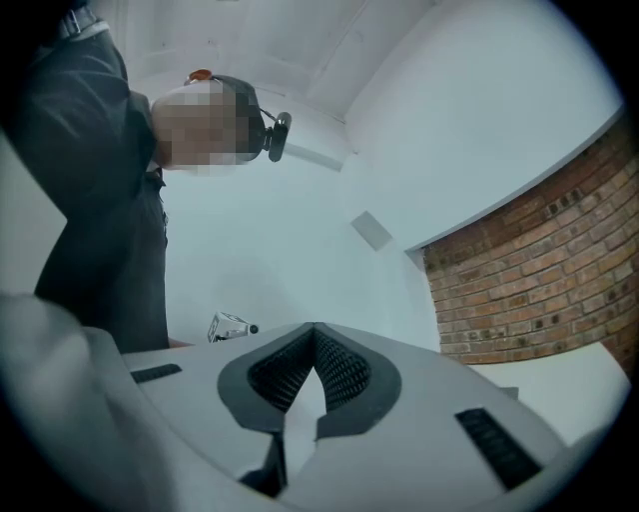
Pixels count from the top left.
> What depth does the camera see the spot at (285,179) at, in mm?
821 millimetres
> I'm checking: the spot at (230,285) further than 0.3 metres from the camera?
Yes
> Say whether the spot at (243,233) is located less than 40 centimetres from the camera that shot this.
No
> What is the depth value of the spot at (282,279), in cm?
59.9 centimetres
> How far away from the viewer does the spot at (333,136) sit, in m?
1.248 metres
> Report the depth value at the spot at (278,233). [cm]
67.2 centimetres
